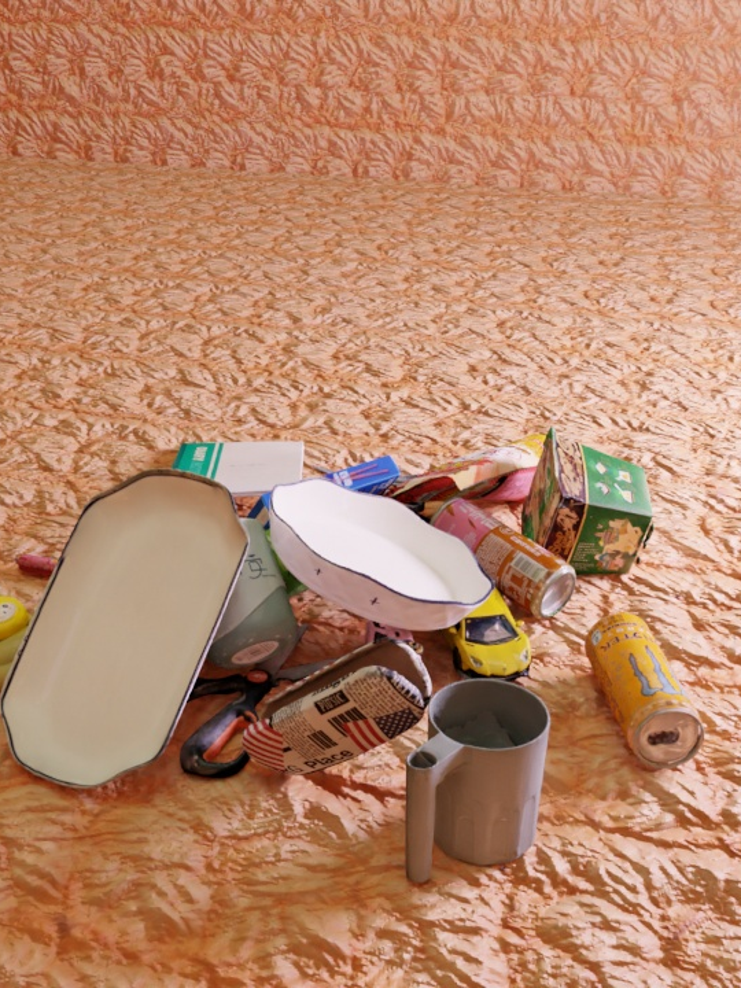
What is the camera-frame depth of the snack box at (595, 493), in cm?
125.4
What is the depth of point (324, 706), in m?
0.88
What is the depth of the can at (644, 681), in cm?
101.9
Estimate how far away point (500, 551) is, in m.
1.17
